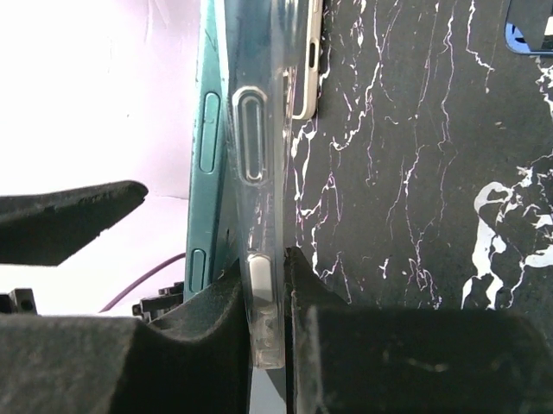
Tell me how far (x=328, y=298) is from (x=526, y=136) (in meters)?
0.135

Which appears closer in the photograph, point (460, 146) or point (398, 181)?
point (460, 146)

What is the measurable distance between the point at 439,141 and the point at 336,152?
10.6 centimetres

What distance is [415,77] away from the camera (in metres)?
0.221

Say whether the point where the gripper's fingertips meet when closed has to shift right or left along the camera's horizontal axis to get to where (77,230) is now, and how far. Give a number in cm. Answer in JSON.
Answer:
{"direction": "left", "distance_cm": 9.3}

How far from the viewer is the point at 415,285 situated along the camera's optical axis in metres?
0.236

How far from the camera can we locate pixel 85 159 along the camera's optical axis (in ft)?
2.116

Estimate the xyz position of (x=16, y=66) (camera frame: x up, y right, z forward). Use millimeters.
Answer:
(208, -384, 566)

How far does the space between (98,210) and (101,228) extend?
0.048ft

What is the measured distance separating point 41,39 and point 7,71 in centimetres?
6.9

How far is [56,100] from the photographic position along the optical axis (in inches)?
23.63

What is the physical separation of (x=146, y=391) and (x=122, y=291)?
2.565 feet

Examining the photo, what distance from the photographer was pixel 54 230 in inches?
6.85

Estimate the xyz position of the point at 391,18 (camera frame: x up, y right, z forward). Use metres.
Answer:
(0.119, 0.073, 0.234)

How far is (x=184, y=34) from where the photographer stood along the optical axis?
0.640m

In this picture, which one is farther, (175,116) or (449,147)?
(175,116)

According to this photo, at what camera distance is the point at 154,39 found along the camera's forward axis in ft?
2.049

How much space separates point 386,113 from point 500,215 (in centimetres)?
10.2

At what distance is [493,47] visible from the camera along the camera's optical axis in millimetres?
174

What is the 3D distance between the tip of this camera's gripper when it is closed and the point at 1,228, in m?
0.112

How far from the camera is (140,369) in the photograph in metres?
0.040

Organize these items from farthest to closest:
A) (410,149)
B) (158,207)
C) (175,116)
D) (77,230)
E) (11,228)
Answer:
(158,207)
(175,116)
(410,149)
(77,230)
(11,228)

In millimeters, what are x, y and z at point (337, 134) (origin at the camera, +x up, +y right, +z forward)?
(59, 49, 301)

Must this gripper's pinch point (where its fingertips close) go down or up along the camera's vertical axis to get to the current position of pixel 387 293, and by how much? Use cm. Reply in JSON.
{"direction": "down", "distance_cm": 4.2}

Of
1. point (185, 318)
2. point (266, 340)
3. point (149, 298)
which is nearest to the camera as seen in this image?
point (185, 318)

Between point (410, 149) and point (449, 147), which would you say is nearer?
point (449, 147)

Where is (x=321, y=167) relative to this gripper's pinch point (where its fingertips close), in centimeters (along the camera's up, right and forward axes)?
(5.4, 4.2, 17.9)
